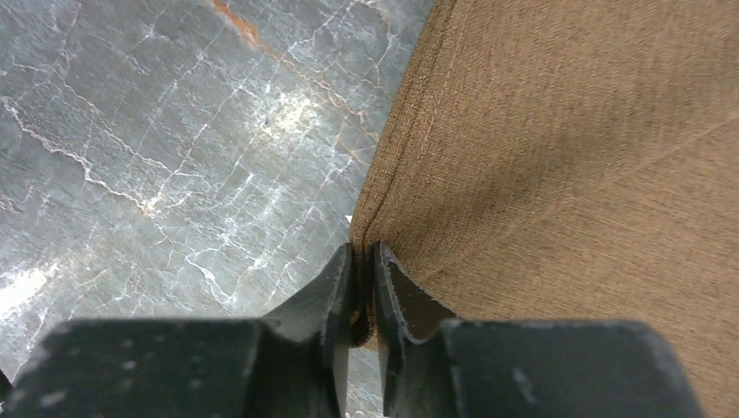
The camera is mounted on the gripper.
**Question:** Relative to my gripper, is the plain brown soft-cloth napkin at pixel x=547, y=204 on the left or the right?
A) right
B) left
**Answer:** A)

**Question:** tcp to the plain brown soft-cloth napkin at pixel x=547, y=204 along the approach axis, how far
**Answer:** 1.9 centimeters

